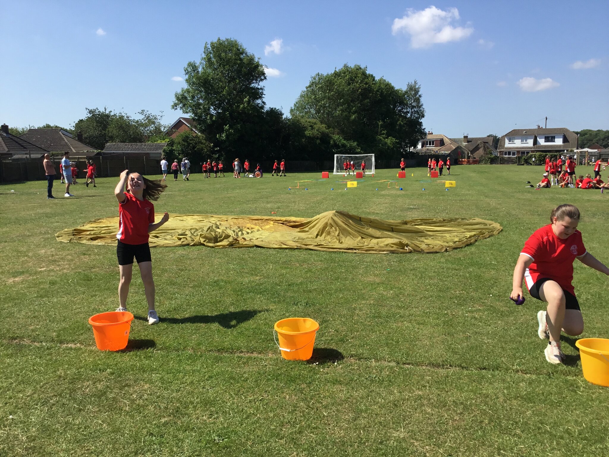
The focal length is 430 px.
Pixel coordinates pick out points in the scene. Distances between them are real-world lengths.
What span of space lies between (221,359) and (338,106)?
67114mm

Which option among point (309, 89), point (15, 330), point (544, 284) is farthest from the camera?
point (309, 89)

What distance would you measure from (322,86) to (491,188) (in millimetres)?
49412

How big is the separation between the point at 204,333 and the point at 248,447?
209 centimetres

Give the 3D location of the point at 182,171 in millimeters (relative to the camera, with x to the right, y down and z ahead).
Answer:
(-10325, -4854, 36344)

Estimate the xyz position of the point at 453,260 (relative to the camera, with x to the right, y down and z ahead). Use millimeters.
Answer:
(2891, 617, 8344)

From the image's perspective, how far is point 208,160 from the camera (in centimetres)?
4391

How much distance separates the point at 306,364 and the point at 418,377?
1.08 m

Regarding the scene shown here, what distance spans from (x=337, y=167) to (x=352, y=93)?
21.9 m

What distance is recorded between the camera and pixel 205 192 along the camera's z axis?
76.9 feet

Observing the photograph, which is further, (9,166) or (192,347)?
(9,166)

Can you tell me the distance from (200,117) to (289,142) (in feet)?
40.7

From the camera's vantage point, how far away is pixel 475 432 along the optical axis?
3.22 m

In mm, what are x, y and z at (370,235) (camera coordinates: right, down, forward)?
(1528, 155, 9898)

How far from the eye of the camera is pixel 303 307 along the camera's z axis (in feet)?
19.2

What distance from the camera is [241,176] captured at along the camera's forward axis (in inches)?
1602

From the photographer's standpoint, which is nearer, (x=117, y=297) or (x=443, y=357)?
(x=443, y=357)

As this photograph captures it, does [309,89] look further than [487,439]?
Yes

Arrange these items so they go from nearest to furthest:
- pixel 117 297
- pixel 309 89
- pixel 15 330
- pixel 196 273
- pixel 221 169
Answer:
pixel 15 330 → pixel 117 297 → pixel 196 273 → pixel 221 169 → pixel 309 89

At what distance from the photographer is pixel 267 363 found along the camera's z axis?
4.29 meters

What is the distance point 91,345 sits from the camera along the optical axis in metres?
4.78

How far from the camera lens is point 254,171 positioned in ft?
160

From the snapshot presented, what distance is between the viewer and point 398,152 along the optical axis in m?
71.6
